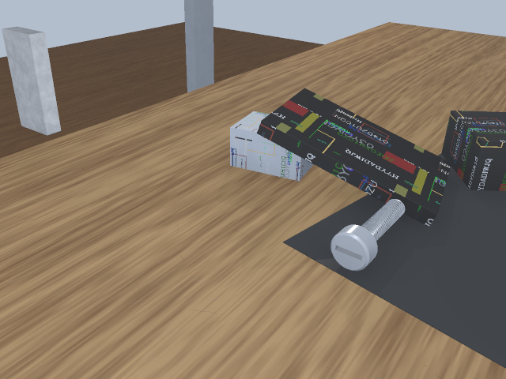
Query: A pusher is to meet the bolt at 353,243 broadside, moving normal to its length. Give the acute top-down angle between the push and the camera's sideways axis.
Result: 37°
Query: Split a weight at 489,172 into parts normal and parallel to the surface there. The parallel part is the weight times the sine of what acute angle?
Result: 90°
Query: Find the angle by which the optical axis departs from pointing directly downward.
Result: 62°
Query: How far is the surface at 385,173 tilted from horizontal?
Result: 18°
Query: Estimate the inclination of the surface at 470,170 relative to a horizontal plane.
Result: 89°
